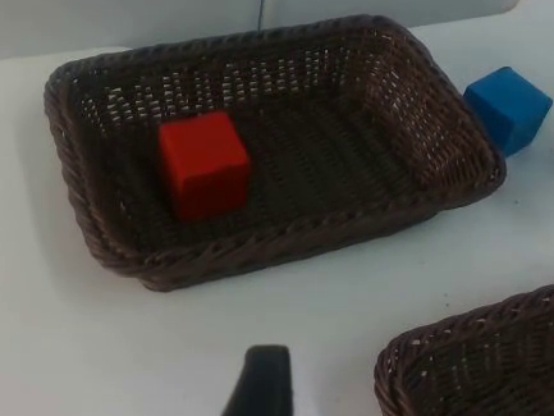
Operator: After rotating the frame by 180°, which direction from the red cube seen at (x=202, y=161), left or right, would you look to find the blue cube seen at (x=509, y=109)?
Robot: left
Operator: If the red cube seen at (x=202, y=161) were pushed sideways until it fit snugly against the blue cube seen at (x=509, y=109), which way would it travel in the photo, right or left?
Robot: right
